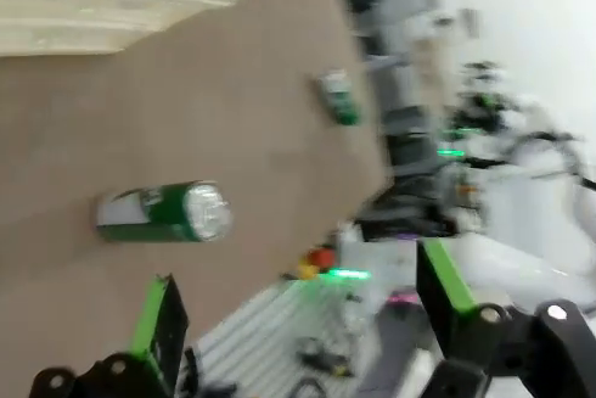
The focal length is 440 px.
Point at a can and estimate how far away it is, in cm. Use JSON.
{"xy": [176, 212], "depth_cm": 35.6}
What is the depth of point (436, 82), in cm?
316.2
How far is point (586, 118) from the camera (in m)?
2.978
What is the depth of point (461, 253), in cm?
98.9
